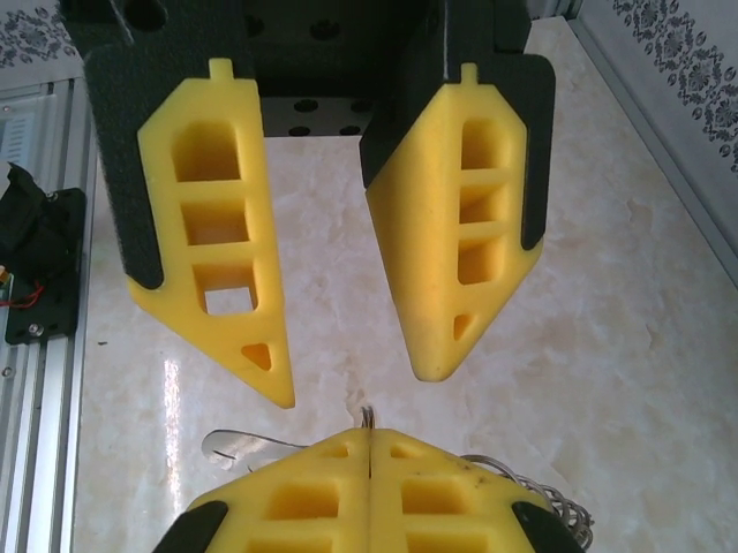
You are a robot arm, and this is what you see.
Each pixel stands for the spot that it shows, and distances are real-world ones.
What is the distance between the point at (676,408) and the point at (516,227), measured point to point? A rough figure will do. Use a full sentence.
The point at (676,408) and the point at (516,227) sit about 45 cm from each other.
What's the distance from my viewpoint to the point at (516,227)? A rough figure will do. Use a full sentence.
In camera coordinates, the point at (516,227) has a depth of 10 cm.
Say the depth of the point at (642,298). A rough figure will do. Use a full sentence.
The point at (642,298) appears at a camera distance of 49 cm.
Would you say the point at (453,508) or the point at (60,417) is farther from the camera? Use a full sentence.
Comparing how far the point at (453,508) and the point at (60,417) are from the camera, the farther is the point at (60,417).
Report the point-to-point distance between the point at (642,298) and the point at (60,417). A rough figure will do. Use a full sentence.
The distance of the point at (642,298) from the point at (60,417) is about 62 cm.
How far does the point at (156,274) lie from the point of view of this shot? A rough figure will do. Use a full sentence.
The depth of the point at (156,274) is 8 cm.
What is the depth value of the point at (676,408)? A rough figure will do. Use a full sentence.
The distance from the camera to the point at (676,408) is 44 cm.
